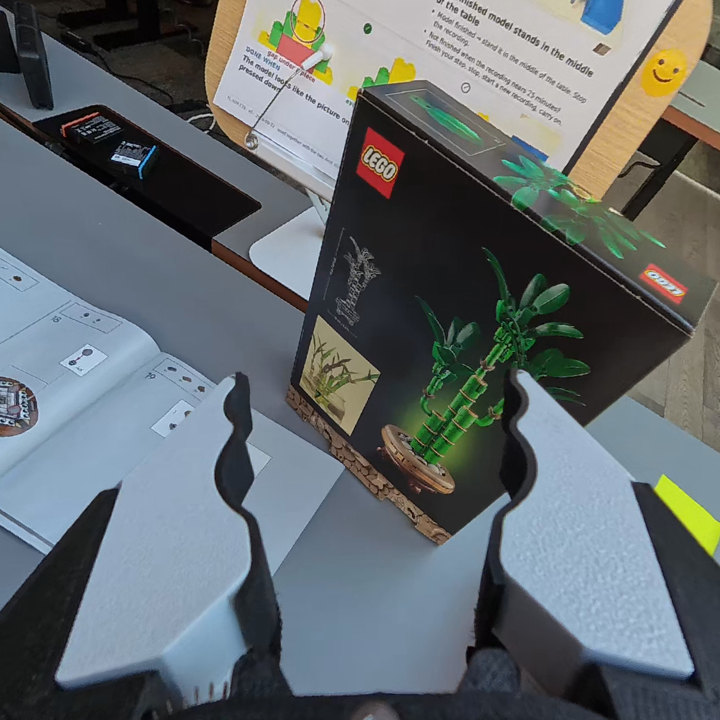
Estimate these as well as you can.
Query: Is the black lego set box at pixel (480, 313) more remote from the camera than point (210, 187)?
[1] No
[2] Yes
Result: 1
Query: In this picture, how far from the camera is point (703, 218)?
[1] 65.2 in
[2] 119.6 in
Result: 2
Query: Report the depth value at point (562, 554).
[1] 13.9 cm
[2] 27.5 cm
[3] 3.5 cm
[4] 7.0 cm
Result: 4
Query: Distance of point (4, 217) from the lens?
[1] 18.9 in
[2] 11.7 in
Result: 1
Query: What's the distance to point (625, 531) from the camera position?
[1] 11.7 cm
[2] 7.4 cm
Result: 2
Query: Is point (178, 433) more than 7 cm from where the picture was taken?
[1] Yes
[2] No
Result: 1
